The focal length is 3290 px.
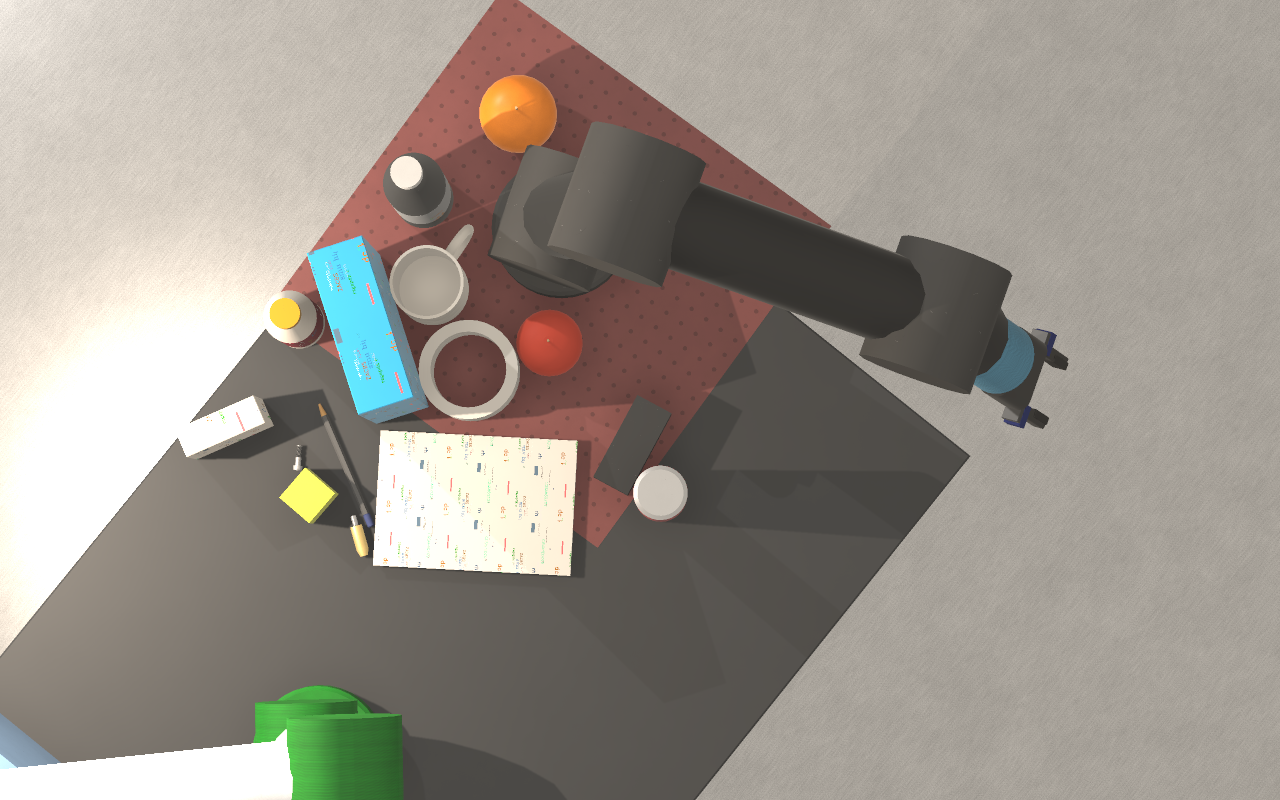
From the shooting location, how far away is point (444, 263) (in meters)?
3.340

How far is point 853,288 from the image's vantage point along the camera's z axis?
2909 mm

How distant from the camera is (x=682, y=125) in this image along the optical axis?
3.349 metres

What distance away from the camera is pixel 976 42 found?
427.9 cm

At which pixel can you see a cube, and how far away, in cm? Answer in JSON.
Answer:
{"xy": [309, 495], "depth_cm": 329.4}

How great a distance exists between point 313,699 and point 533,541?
274 millimetres

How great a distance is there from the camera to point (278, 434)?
3337 mm

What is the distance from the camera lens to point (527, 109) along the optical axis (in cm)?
327.9

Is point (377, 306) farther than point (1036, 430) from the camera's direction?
No

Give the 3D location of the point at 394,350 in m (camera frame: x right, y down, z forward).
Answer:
(-0.235, -0.047, 3.140)

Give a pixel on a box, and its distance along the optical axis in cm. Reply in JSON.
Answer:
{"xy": [224, 427], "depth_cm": 326.5}

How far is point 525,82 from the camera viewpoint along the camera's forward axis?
3291 mm

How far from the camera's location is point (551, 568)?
331.7cm

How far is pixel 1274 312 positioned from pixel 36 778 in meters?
1.962

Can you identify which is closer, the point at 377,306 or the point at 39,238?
the point at 377,306

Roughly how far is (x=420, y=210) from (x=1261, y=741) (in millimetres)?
1572

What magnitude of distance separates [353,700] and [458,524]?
23.1 centimetres

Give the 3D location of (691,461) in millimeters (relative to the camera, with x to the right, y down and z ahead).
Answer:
(52, 62, 3332)

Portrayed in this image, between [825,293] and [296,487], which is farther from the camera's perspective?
[296,487]
